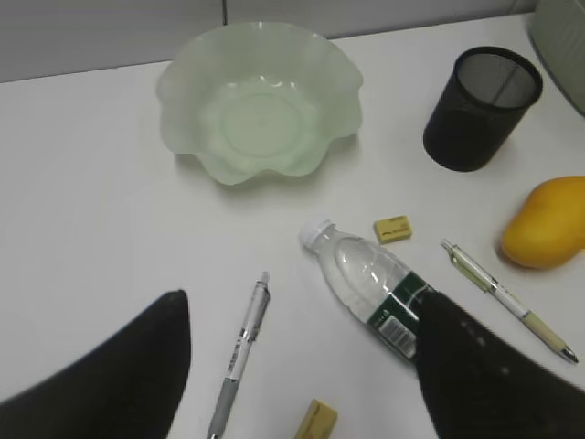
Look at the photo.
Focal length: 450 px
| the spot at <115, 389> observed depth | 8 centimeters |
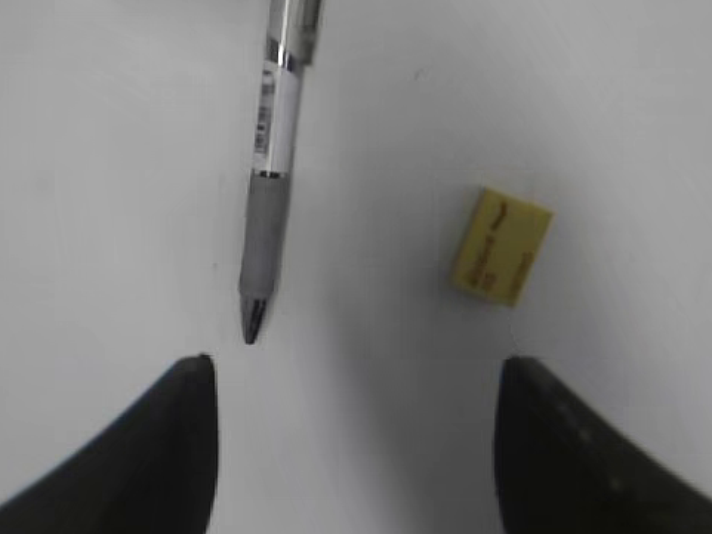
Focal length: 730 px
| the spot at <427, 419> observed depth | 24 centimeters |
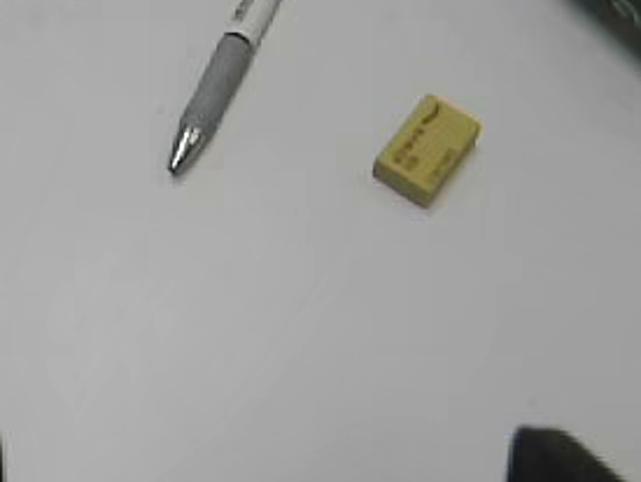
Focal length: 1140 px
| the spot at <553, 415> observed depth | 35 centimeters |
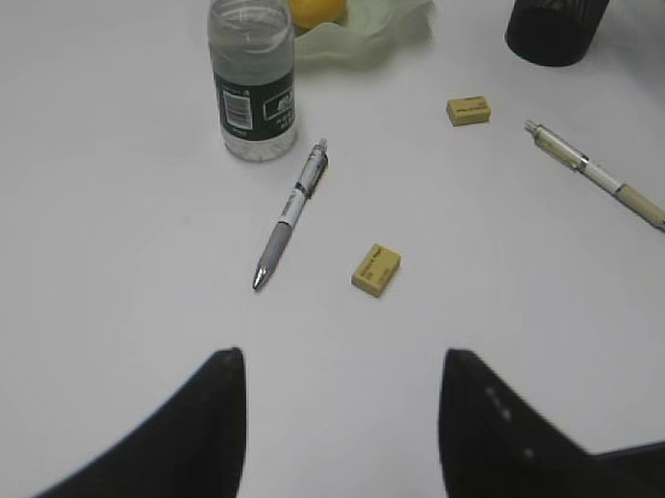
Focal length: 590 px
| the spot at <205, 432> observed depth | 9 centimeters |
